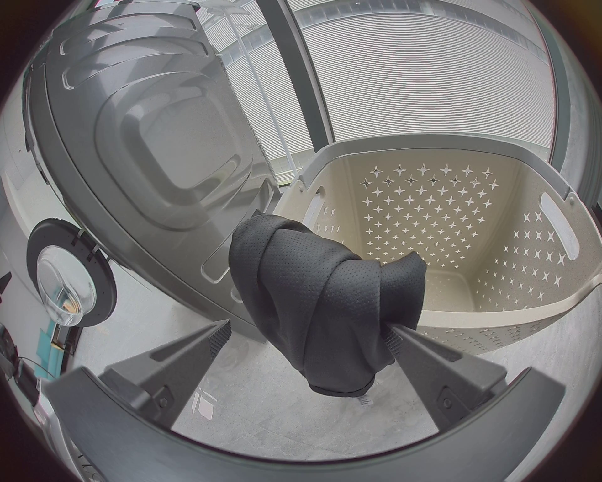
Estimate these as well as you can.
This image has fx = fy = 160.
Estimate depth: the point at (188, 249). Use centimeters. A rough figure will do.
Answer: 21 cm
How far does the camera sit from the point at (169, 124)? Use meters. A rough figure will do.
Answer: 0.17 m
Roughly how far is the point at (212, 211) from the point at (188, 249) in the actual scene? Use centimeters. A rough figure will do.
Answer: 8 cm
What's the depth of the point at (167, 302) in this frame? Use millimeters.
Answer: 636 mm
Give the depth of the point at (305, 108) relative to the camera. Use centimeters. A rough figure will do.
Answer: 48 cm
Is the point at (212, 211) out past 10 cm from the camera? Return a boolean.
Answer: true
